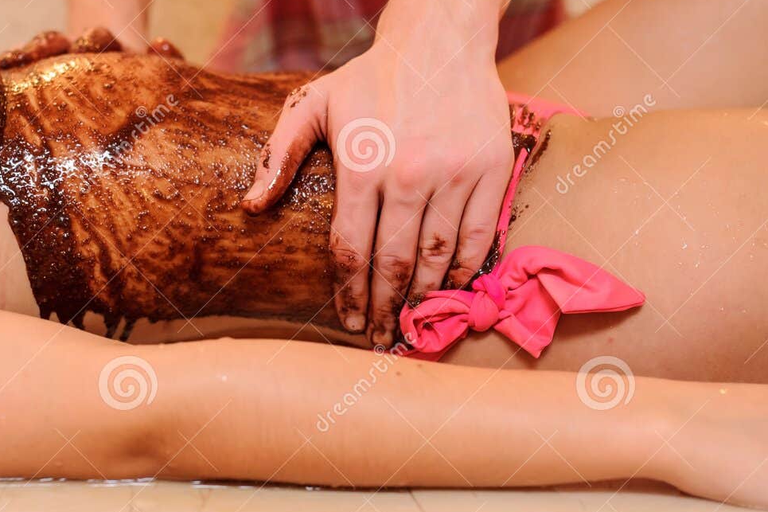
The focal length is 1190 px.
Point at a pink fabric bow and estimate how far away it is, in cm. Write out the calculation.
Location: (516, 302)
Edge pixels: (402, 328), (636, 290)
Size in the image = sqrt((636 - 402)**2 + (328 - 290)**2) = 237 px
Actual size ~ 12.7 cm
Distance from the camera = focal length * actual size / size in the image = 1190 * 12.7 / 237 = 63.8 cm
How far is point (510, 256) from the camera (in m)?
0.638
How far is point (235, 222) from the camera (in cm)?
64.1
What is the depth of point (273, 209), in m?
0.640
